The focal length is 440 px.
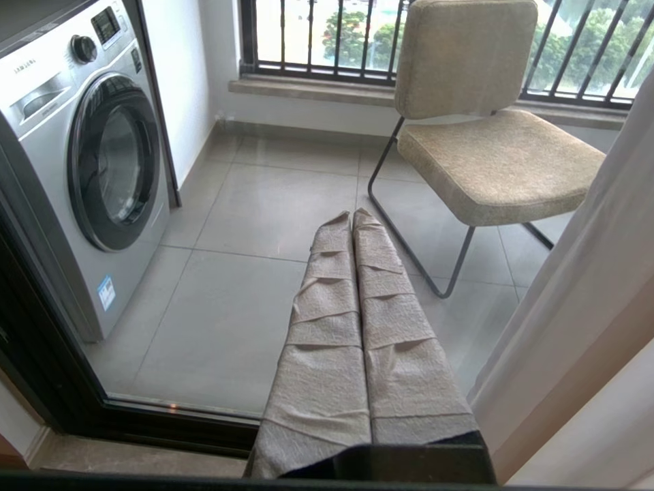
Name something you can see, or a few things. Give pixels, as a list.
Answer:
- curtain (626,239)

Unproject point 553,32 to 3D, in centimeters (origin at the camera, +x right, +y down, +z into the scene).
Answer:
(87.2, -81.6, 171.4)

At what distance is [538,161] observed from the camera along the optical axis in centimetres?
137.3

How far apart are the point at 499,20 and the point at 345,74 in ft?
2.21

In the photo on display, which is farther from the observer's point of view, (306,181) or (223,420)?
(306,181)

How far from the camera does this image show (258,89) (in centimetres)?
186.7

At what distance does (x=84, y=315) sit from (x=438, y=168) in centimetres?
104.3

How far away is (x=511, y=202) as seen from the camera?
1.21 metres

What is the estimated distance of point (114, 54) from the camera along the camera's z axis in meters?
1.06

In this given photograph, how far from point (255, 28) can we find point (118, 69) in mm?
905

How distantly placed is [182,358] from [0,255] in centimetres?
61.4

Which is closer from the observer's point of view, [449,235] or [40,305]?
[40,305]

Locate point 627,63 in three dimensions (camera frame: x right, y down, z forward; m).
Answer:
(1.189, -0.720, 1.770)

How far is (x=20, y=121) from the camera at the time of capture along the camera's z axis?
0.80 metres

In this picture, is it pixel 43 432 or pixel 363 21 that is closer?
pixel 43 432

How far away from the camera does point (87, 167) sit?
969 millimetres

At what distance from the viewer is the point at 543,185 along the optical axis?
1.27 meters

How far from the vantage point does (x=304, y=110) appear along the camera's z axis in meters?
1.92
